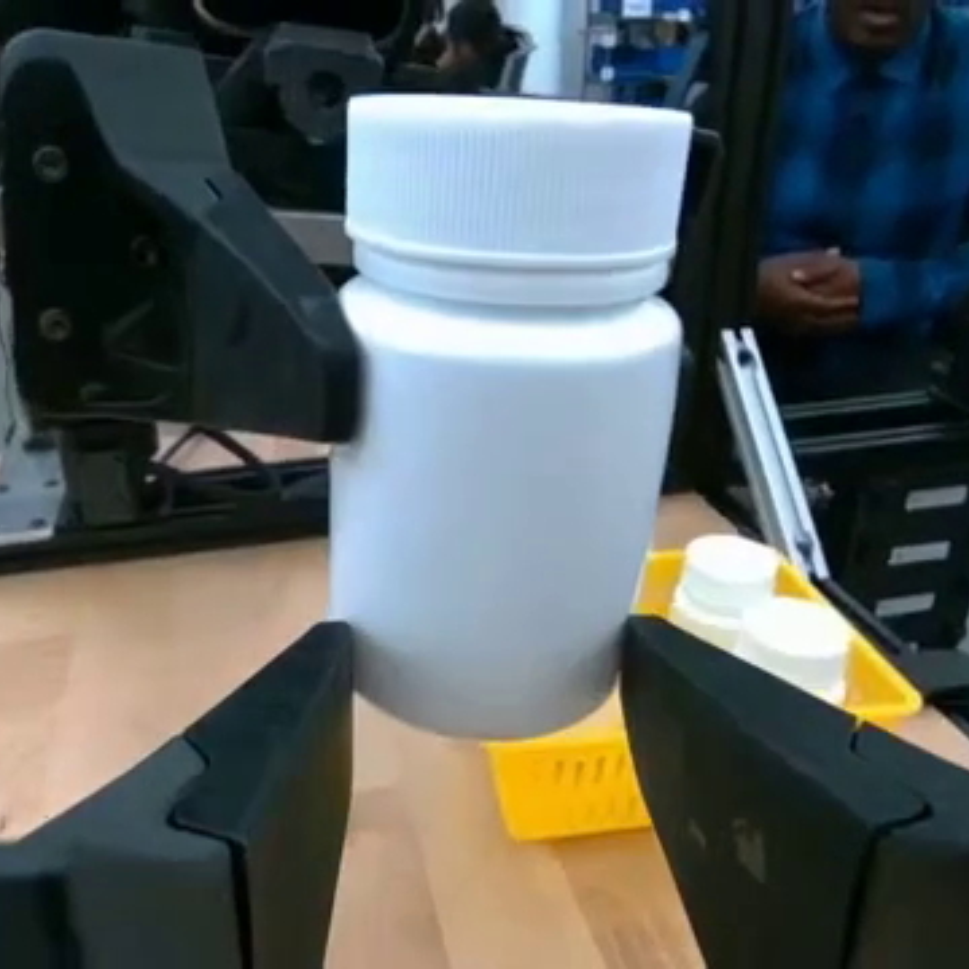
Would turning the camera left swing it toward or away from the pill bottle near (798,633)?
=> away from
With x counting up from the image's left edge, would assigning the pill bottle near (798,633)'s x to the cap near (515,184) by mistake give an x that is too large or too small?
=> too large
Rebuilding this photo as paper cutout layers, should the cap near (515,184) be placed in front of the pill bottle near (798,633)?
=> yes
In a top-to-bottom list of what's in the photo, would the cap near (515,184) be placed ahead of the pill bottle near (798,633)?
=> yes
